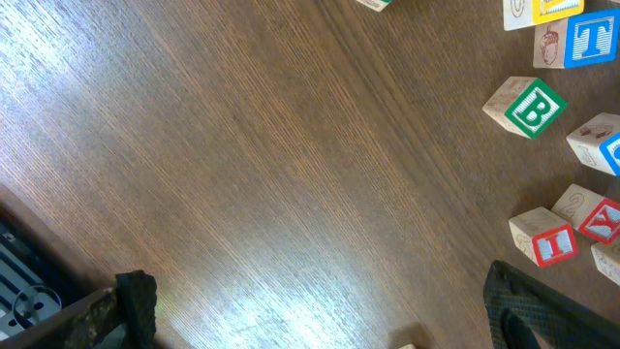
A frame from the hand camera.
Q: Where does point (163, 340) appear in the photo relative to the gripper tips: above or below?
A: In the photo, point (163, 340) is below the gripper tips.
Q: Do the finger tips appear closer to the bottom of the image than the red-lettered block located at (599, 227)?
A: Yes.
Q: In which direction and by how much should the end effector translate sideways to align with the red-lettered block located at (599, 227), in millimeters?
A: Probably 219 millimeters right.
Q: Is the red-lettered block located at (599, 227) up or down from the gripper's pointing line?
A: The gripper should go down.
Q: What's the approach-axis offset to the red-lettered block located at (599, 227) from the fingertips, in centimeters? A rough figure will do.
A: 12 centimeters more.
